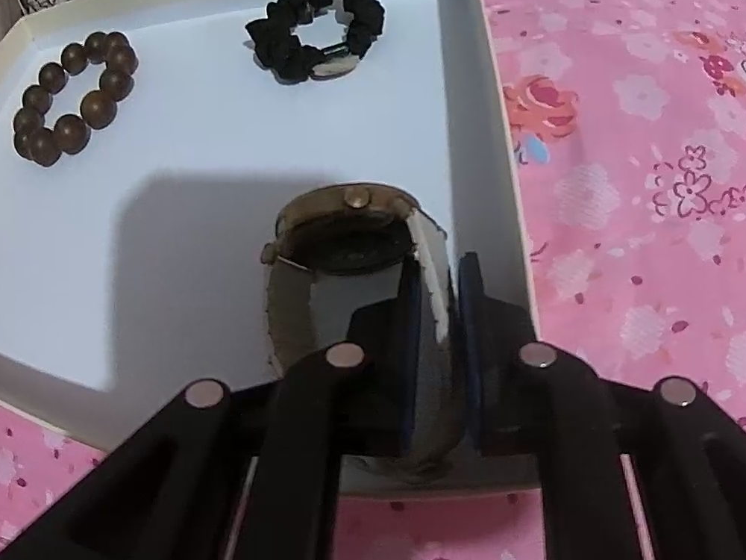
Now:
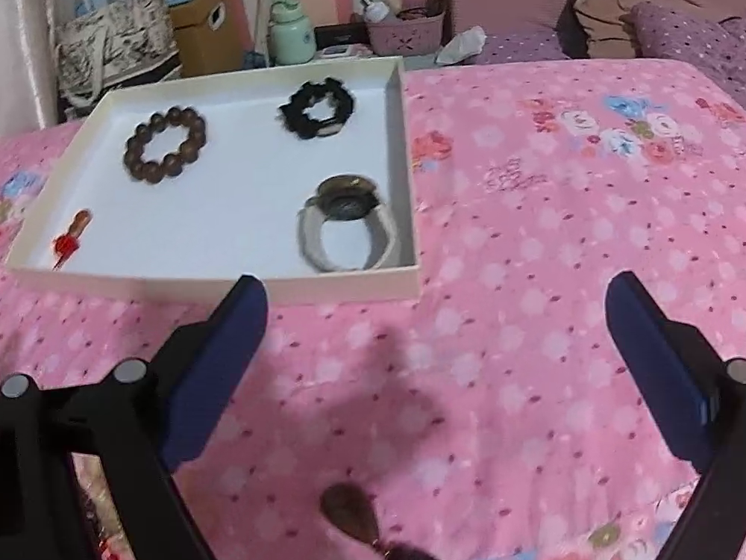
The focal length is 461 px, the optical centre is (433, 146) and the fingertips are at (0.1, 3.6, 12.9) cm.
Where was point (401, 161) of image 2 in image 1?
[482, 139]
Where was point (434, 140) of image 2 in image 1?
[539, 96]
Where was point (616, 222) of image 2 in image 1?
out of view
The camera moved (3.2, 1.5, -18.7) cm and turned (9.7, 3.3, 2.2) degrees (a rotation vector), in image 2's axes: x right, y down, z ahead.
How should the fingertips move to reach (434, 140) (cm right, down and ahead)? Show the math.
Match in image 1: (539, 96)
Lens distortion: small
Corrected for the turn = (539, 96) rotated by (-9.7, -3.3, -2.2) degrees = (510, 171)
Parallax in x = 510 - 434 = 76 px
Pixels from centre = 510 - 433 = 77 px
Depth = (focal length * move right - pixels from centre * move ahead) / parallax = (461 * 3.2 - 77 * (-18.7)) / 76 = (1475.2 - (-1439.9)) / 76 = 2915.1 / 76 = 38.4 cm
Right of the camera = (x - centre x) * depth / focal length = (434 - 433) * 38.4 / 461 = 0.1 cm
Down from the camera = (y - centre y) * depth / focal length = (140 - 146) * 38.4 / 461 = -0.5 cm
Offset = (right, down, depth) - fingertips = (0.1, -0.5, 38.4) - (0.1, 3.6, 12.9) = (0.0, -4.1, 25.5) cm
Is that point where the fingertips would close? no
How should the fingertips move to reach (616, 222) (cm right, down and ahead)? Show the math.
Match in image 1: out of view, so can't triangulate
Depth by eye: about 30.2 cm
Right of the camera: about 12.8 cm
Down from the camera: about 5.4 cm
Offset = (right, down, depth) - fingertips = (12.8, 5.4, 30.2) - (0.1, 3.6, 12.9) = (12.7, 1.8, 17.3) cm
Is that point where the fingertips would close? no
